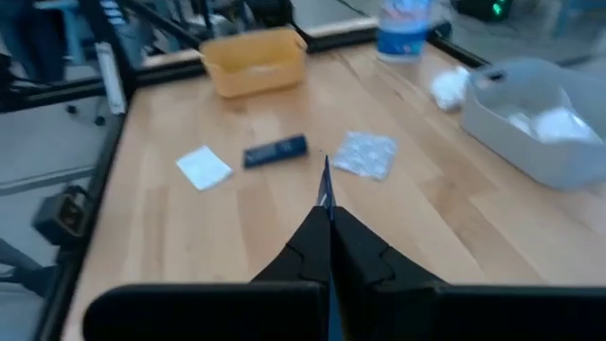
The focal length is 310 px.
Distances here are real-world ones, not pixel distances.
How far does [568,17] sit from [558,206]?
3.617m

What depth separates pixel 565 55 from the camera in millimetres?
2526

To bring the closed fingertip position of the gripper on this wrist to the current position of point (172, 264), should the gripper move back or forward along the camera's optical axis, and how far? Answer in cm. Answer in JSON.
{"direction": "forward", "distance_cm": 24.1}

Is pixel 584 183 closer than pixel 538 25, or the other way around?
pixel 584 183

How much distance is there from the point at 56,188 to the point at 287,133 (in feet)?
6.036

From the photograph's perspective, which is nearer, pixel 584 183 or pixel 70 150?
pixel 584 183

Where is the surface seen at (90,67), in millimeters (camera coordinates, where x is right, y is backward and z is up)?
(-1434, -2063, 690)

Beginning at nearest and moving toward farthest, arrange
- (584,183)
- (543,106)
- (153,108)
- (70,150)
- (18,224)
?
(584,183) → (543,106) → (153,108) → (18,224) → (70,150)

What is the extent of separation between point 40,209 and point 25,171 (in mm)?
2069

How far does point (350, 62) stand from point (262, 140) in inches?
13.02

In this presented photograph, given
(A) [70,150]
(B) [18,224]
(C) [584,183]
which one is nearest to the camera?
(C) [584,183]

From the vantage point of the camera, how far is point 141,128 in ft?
1.895

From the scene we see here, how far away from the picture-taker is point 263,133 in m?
0.531

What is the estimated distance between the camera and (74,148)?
6.641 feet

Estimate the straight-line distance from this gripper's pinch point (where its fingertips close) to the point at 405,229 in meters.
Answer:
0.278

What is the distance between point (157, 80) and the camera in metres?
0.712

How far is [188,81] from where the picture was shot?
711 millimetres

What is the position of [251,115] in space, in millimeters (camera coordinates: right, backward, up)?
(-95, -577, 102)

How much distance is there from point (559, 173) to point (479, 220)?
0.116 m

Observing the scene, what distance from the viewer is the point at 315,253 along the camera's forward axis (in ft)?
0.231

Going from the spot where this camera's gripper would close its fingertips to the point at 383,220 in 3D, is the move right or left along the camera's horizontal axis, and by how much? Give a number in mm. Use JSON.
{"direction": "right", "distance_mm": 88}

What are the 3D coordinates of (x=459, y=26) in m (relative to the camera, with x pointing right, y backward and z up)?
(1.670, -3.225, 1.518)

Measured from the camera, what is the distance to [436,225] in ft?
1.180

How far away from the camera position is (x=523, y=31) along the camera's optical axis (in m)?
2.967

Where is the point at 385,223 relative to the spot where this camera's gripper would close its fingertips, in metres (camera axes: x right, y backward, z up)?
(0.090, -0.260, -0.046)

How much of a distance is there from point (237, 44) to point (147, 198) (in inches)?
15.95

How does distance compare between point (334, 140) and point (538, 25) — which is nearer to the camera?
point (334, 140)
